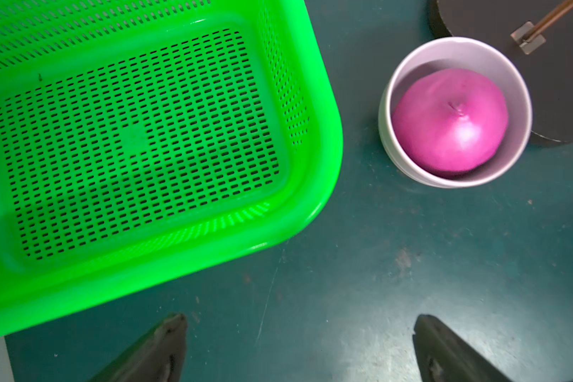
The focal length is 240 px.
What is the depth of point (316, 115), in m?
0.158
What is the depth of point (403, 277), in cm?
24.0
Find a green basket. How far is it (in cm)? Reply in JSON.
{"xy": [153, 127], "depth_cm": 25.4}
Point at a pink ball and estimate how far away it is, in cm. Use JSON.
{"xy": [449, 118], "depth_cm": 17.8}
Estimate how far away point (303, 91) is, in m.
0.166
